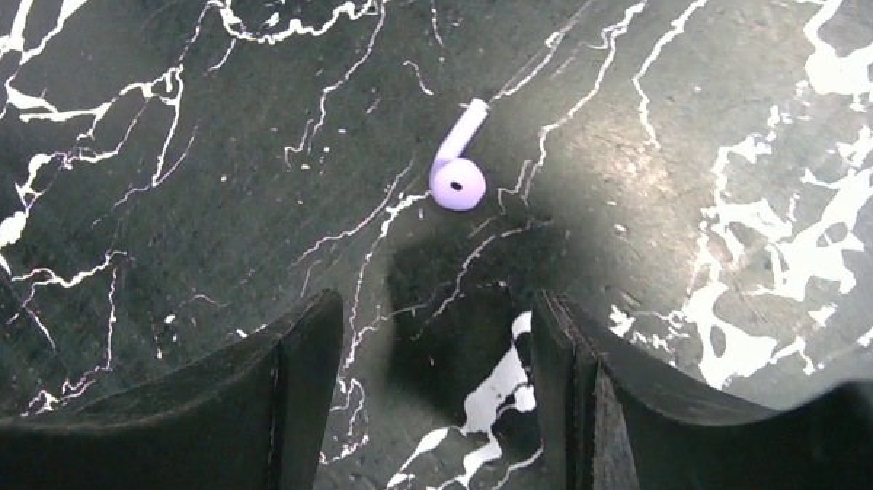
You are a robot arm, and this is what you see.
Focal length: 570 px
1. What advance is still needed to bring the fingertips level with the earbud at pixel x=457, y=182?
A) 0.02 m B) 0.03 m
B
